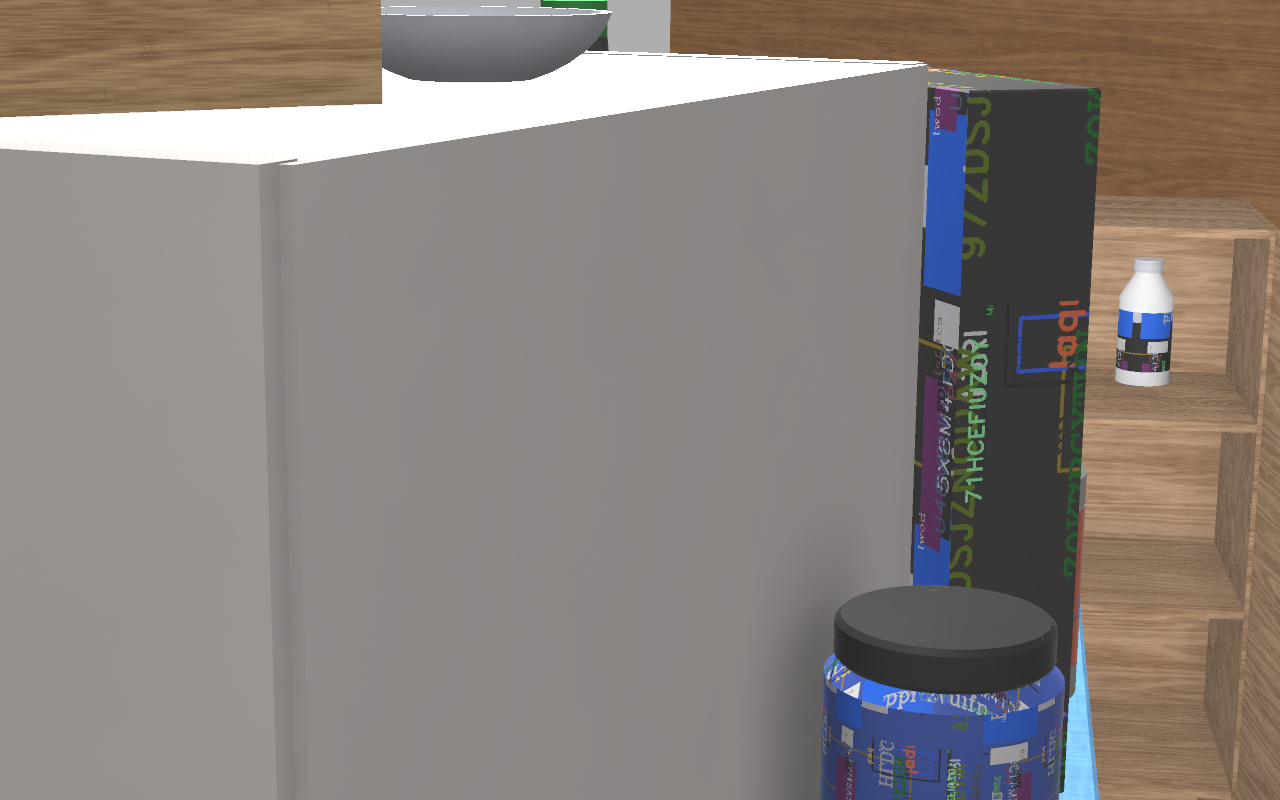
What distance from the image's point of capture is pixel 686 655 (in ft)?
2.081

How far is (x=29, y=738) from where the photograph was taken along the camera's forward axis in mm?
477

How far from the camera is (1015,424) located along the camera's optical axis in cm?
83.3

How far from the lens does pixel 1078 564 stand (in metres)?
0.975

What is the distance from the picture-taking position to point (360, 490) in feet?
1.514

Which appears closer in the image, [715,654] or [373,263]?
[373,263]

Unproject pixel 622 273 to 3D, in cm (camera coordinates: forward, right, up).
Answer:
(56.9, -0.5, 3.3)

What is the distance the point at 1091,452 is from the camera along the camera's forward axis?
95.30 inches

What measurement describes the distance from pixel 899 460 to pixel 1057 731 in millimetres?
137

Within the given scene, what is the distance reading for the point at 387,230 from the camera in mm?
461

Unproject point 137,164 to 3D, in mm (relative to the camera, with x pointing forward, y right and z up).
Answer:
(435, -101, 47)

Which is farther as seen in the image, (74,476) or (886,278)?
(886,278)

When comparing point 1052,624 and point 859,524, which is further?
point 859,524

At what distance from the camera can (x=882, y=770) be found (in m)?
0.690

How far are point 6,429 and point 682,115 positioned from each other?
0.215 m

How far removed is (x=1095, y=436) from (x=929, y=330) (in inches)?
64.13

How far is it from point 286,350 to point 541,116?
13.5cm

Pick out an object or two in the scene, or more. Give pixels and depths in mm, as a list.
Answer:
- jar (941,698): 682 mm
